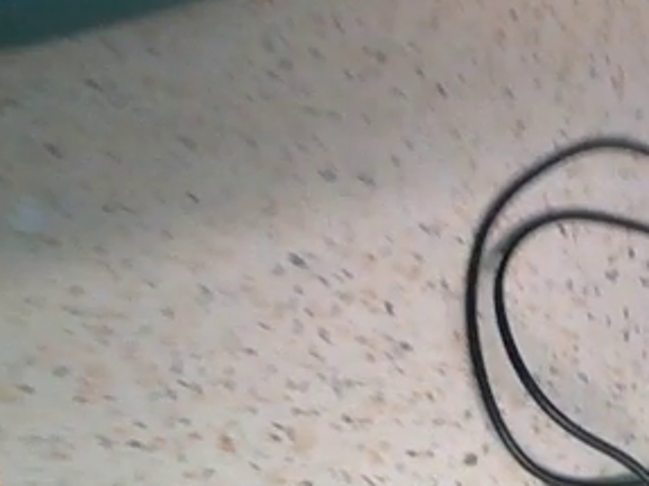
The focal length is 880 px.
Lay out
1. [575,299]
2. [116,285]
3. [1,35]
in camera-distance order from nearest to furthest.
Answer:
[1,35] < [116,285] < [575,299]

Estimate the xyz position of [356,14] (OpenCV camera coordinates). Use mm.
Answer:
(10, -70, 265)

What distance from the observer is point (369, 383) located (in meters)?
0.250

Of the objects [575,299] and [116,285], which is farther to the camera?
[575,299]

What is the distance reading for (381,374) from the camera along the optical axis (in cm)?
25.1

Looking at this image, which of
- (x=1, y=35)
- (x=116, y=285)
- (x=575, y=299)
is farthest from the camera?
(x=575, y=299)

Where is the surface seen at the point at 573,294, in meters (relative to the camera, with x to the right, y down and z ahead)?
(0.076, 0.016, 0.264)

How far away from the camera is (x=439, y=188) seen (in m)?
0.262

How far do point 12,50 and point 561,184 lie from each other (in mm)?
164

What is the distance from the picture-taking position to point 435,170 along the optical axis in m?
0.262

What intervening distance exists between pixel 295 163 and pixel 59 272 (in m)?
0.069

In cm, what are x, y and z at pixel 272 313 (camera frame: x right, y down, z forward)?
(-1.4, 1.9, 24.9)

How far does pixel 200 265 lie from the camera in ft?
0.811

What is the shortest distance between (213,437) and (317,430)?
2.8 cm

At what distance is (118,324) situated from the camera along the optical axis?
242mm

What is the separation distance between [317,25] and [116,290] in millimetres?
96

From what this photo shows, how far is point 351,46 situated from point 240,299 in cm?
8.2

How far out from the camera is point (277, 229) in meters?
0.252

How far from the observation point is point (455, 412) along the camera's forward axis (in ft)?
0.830

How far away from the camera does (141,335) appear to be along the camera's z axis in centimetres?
24.2

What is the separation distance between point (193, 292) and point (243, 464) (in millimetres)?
47

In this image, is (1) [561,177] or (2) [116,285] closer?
(2) [116,285]

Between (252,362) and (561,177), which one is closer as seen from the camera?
(252,362)
